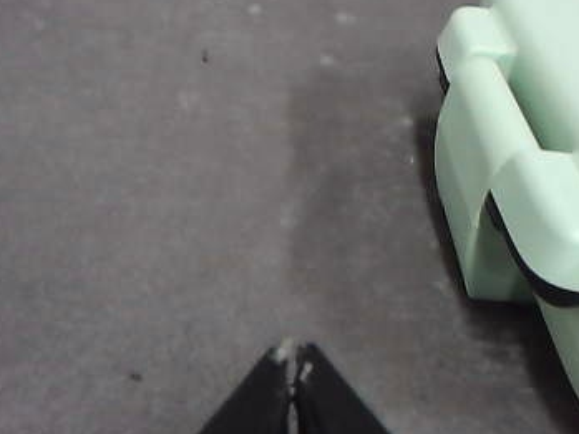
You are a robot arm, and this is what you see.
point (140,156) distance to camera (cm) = 36.0
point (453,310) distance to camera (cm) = 30.2
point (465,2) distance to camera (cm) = 57.0
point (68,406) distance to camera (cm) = 24.5
